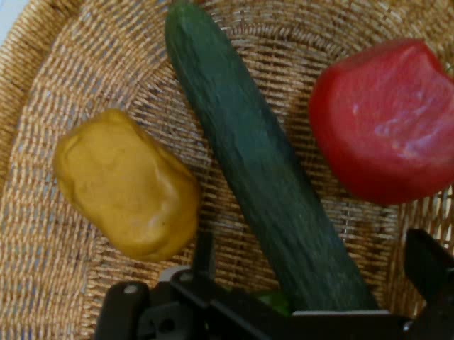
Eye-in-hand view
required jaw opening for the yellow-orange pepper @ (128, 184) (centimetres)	5
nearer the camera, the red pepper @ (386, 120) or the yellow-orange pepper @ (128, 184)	red pepper
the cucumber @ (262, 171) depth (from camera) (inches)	8
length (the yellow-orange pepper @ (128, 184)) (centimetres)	9
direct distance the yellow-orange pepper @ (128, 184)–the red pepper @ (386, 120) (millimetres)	127
